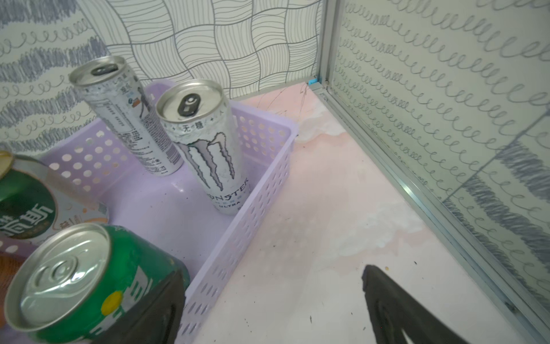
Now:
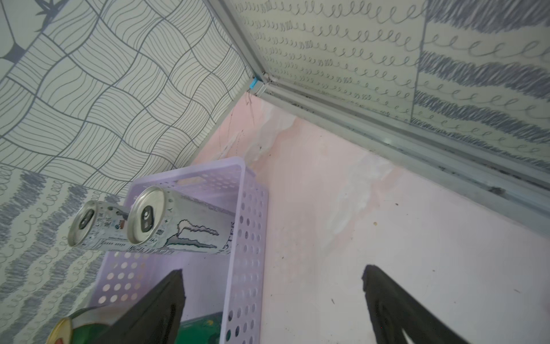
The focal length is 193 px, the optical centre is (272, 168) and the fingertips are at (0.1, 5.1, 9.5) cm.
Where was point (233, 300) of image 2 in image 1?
[221, 251]
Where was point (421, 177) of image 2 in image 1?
[447, 252]
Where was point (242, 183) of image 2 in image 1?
[286, 146]
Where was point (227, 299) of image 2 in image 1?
[219, 248]
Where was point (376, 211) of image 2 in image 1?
[392, 257]
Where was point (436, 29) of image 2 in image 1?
out of view
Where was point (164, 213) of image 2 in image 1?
[214, 110]
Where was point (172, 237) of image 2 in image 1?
[203, 141]
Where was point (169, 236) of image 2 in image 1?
[202, 138]
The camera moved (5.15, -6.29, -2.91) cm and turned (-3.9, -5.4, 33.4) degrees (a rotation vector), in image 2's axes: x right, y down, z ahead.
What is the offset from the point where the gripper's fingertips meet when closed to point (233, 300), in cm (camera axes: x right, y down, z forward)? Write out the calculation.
Match in image 1: (221, 251)
Lens distortion: small, but non-square pixels can throw off triangulation
Depth by eye ≈ 19.4 cm
Right of the camera ≈ -4.0 cm
Down from the camera ≈ 12.4 cm
Offset = (right, down, depth) - fingertips = (-4.0, 12.4, 19.4) - (0.1, 5.1, 9.5) = (-4.1, 7.3, 9.9) cm
Would the fingertips close on that exact spot? no
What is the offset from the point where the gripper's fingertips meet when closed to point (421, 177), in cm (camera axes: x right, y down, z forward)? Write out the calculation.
Match in image 1: (447, 252)
Lens distortion: small
Corrected for the turn = (447, 252) rotated by (3.9, 5.4, -33.4) degrees = (497, 121)
Shift in x = 497 - 421 = 76 px
Pixels from centre = 497 - 272 = 225 px
Depth = (focal length · move right - pixels from centre · move ahead) / shift = (193 · 5.15 - 225 · (-2.91)) / 76 = (993.95 - (-654.75)) / 76 = 1648.7 / 76 = 21.7 cm
Right of the camera = (x - centre x) · depth / focal length = (421 - 272) · 21.7 / 193 = 16.8 cm
Down from the camera = (y - centre y) · depth / focal length = (177 - 168) · 21.7 / 193 = 1.0 cm
Offset = (right, down, depth) - fingertips = (16.8, 1.0, 21.7) - (0.1, 5.1, 9.5) = (16.7, -4.1, 12.2) cm
Would the fingertips close on that exact spot? no
